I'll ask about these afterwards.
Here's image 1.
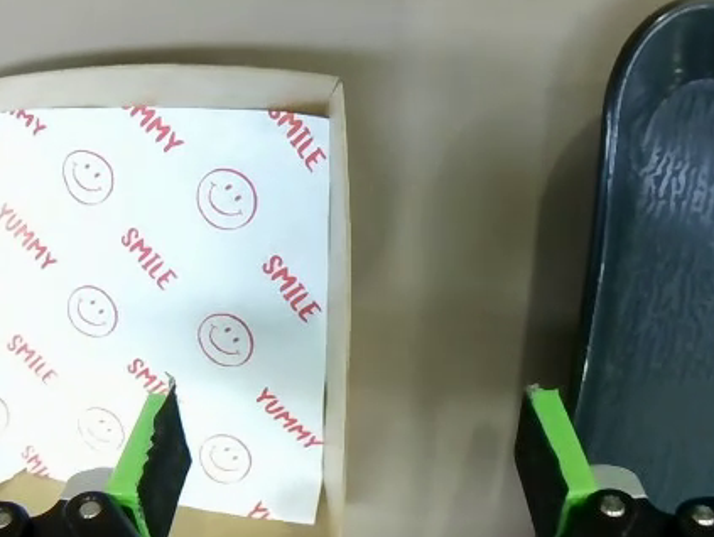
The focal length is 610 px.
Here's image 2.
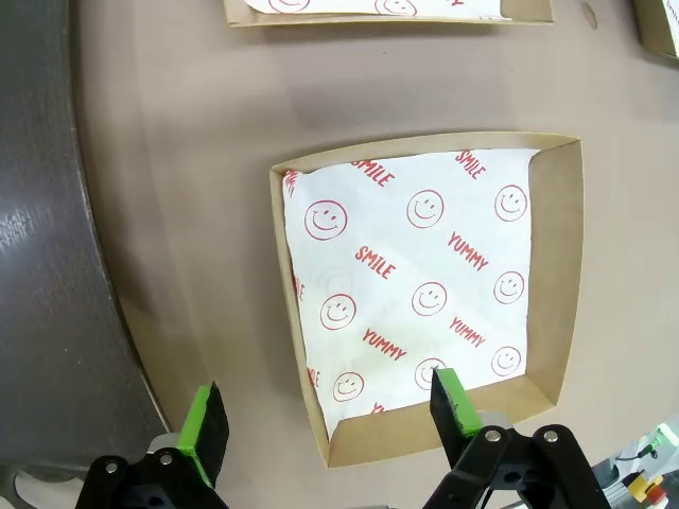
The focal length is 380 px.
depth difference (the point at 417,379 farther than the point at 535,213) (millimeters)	26
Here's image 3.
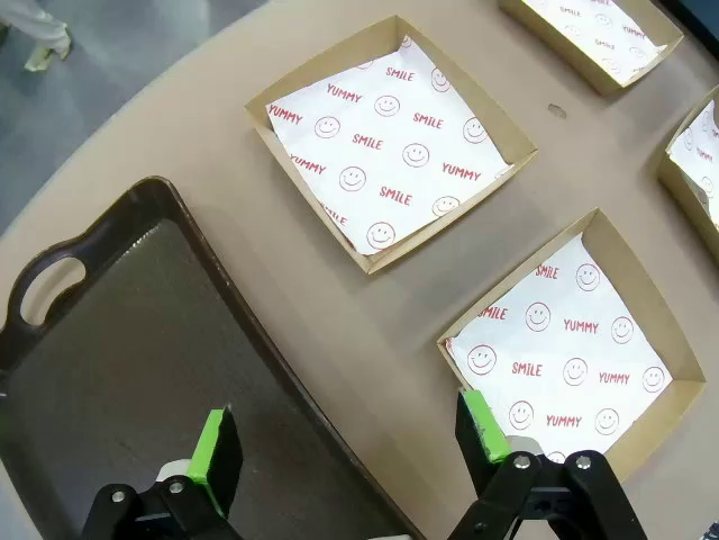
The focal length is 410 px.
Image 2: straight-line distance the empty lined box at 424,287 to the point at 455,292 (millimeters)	17
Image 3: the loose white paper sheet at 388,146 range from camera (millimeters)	264
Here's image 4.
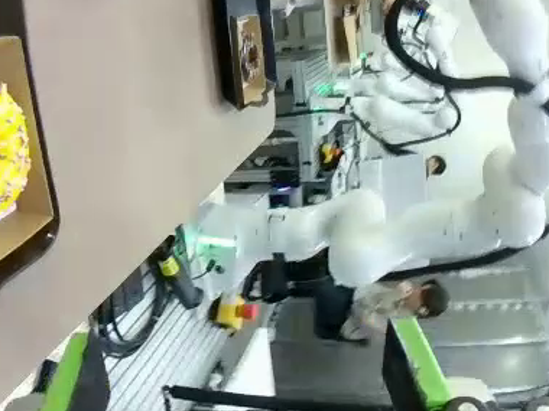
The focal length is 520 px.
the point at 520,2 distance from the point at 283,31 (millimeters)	2398
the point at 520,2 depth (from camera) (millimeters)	598
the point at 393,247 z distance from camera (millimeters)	973
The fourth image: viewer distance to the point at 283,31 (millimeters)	2866
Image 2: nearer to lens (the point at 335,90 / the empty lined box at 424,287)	point at 335,90
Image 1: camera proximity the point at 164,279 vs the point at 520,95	point at 520,95
